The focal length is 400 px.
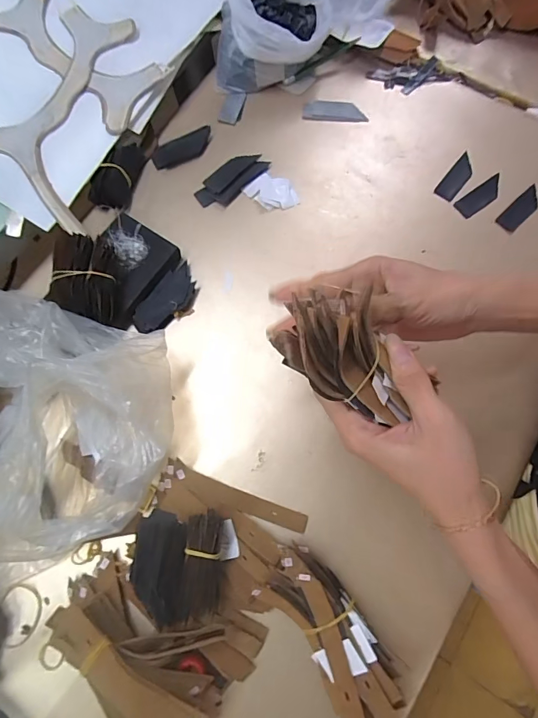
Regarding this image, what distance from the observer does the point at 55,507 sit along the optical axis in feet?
1.199

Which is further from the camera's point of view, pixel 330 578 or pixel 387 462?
pixel 330 578

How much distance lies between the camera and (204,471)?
377mm

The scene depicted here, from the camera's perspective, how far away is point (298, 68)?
0.482 meters

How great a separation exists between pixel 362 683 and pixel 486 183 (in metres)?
0.488

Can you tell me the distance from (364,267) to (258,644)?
314 mm

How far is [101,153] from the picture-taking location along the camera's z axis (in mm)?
445

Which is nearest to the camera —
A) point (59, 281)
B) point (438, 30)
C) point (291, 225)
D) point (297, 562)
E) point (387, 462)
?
point (387, 462)

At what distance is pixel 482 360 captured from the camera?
0.399 meters

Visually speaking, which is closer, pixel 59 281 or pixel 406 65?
pixel 59 281

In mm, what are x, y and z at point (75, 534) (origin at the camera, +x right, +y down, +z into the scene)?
(-155, 141, 323)

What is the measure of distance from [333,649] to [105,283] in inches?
14.35

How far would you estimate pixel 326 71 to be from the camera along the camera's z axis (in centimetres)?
49.7

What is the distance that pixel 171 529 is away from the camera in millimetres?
334

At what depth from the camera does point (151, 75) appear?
0.449 meters

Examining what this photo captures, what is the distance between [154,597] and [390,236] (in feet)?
1.340

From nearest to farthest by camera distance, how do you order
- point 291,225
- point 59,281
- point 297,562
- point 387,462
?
point 387,462, point 297,562, point 59,281, point 291,225

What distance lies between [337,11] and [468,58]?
170 millimetres

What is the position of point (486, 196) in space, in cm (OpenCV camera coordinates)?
(23.9, -17.8, 44.2)

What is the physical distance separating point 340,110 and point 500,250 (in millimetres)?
248

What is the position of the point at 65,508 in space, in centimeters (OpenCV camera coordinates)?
(-18.4, 13.5, 36.4)

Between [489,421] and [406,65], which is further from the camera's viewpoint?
[406,65]

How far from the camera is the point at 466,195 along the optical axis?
0.444 metres
